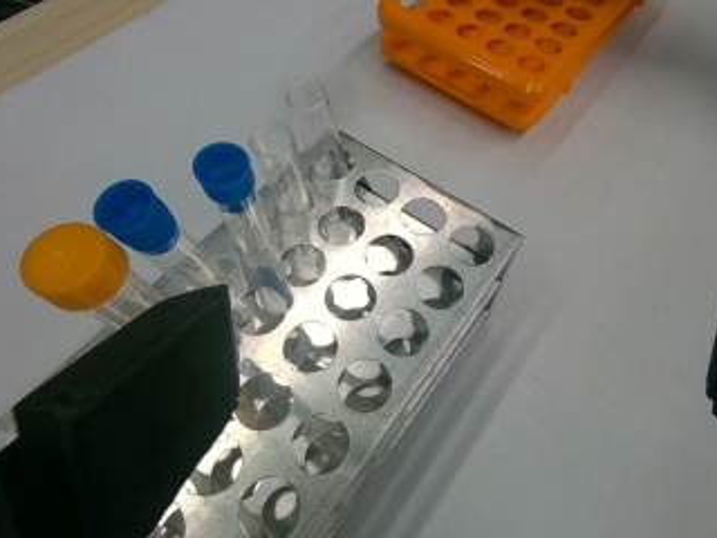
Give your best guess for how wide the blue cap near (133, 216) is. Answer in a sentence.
A grasp on the blue cap near (133, 216) requires a jaw opening of about 1.5 centimeters.
